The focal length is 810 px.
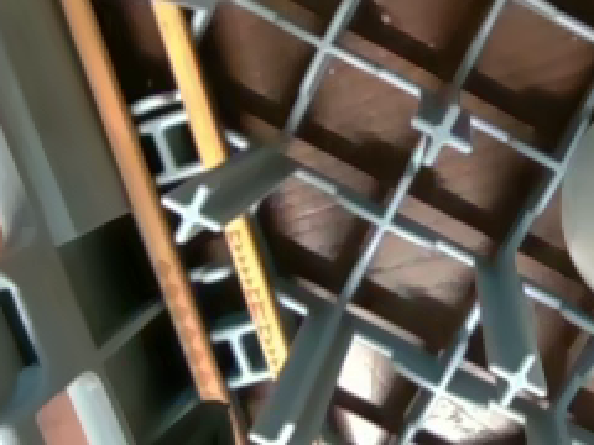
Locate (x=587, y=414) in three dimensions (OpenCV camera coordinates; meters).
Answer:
(0.096, 0.064, 0.257)

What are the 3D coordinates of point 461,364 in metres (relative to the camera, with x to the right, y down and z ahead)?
(0.052, 0.045, 0.251)

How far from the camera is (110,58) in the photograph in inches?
10.11

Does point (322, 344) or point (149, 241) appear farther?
point (149, 241)

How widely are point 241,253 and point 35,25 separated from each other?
0.275ft

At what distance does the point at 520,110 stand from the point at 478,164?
0.022m

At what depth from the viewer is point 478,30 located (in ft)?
0.719

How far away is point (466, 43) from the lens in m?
0.239

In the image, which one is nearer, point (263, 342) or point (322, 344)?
point (322, 344)

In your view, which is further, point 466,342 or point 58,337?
point 466,342

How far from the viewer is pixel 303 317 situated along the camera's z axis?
0.261 meters

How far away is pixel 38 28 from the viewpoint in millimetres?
227

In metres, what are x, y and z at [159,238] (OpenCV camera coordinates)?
(-0.039, 0.004, 0.248)

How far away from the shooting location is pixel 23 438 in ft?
0.594

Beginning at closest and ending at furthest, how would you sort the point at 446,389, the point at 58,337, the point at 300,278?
the point at 58,337 < the point at 446,389 < the point at 300,278

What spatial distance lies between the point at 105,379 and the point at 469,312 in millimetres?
103

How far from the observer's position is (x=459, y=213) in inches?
9.90

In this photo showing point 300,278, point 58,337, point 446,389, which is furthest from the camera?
point 300,278

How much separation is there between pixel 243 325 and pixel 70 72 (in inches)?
3.52

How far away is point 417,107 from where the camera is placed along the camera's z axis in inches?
9.66

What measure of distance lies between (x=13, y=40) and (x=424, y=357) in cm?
14.7

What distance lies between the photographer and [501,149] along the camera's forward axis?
24.4 cm

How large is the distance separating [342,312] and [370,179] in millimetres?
43
